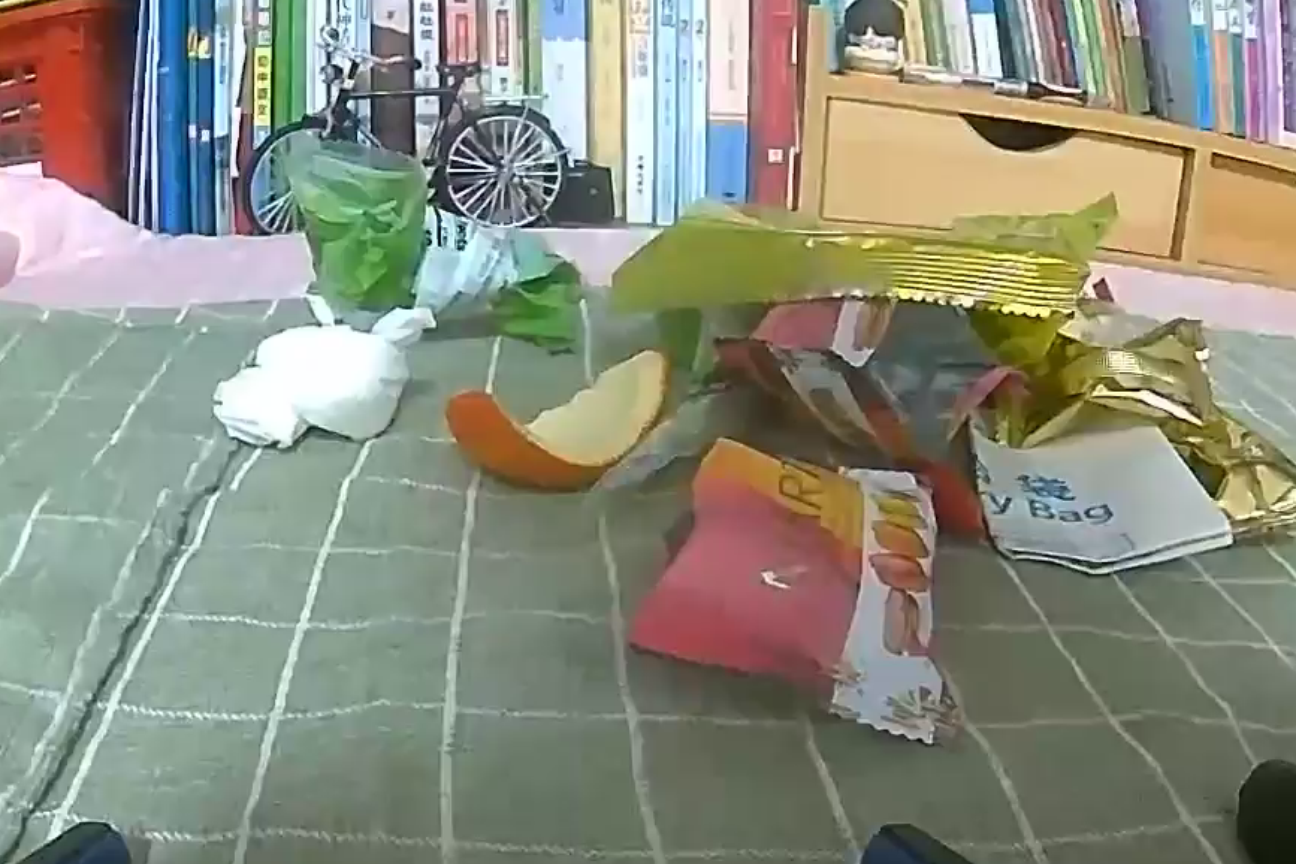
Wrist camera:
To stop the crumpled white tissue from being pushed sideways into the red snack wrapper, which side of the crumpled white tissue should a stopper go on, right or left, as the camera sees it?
Right.

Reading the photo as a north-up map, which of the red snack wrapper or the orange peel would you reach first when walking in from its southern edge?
The red snack wrapper.

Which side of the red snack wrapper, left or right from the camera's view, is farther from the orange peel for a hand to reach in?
Right.

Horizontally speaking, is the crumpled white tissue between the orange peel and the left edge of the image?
Yes.

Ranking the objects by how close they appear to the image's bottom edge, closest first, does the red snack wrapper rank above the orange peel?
Yes.

